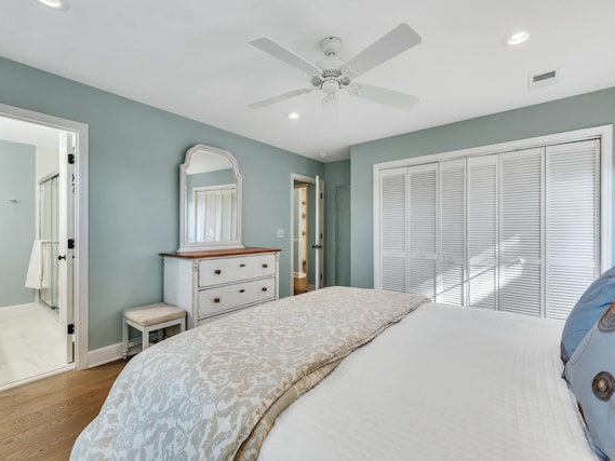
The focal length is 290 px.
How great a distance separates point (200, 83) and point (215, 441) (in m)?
2.55

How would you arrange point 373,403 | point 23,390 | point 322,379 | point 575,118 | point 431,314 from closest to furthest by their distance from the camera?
point 373,403
point 322,379
point 431,314
point 23,390
point 575,118

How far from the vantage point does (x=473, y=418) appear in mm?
771

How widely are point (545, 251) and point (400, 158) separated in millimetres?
1852

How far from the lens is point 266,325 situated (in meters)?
1.37

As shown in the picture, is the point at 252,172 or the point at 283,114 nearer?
the point at 283,114

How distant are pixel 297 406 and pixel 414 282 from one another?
3161 mm

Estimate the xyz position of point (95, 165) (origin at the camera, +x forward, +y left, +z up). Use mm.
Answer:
(2536, 1846, 564)

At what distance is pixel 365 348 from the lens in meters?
1.26

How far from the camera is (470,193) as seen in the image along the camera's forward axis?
10.9 ft

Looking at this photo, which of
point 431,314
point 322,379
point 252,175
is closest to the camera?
point 322,379

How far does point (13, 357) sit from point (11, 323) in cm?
133

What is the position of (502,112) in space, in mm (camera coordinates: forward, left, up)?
(3128, -2072, 1254)

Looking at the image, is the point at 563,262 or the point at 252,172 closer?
the point at 563,262

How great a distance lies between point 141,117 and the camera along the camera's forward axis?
2.83 meters

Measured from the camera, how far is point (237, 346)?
1139 millimetres

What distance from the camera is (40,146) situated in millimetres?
4332

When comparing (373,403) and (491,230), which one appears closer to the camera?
(373,403)

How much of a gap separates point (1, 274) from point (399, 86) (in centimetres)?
558

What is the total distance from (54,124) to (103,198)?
0.65 meters

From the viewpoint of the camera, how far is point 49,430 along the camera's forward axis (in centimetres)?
172

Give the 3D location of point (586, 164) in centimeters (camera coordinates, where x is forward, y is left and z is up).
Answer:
(274, -260, 61)

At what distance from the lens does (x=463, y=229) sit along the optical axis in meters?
3.36
